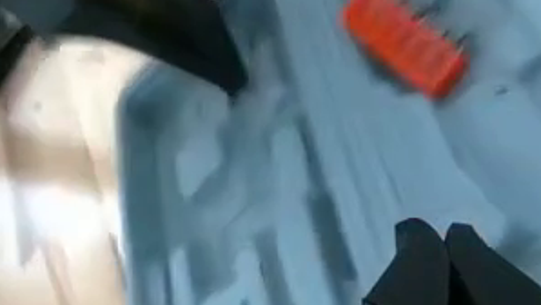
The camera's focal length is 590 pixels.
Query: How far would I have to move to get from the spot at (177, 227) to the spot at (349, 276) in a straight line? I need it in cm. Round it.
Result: About 11 cm apart.
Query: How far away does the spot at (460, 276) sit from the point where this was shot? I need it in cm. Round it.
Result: Estimated at 8 cm.
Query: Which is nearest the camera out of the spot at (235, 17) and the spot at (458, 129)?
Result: The spot at (458, 129) is nearer.
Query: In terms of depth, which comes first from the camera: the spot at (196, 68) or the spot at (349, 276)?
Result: The nearer one is the spot at (349, 276).
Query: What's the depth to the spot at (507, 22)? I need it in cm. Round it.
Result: Approximately 19 cm.
